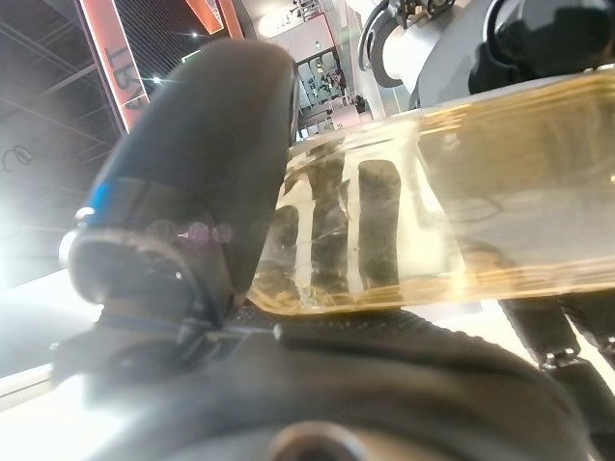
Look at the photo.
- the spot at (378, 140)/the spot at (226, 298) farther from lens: The spot at (378, 140).
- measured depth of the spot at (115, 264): 0.05 m.
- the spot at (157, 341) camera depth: 0.06 m.
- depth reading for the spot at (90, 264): 0.05 m.
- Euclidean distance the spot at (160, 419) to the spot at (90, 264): 0.03 m.
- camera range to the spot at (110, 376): 0.05 m.
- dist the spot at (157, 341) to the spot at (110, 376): 0.01 m.
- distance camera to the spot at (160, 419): 0.05 m.
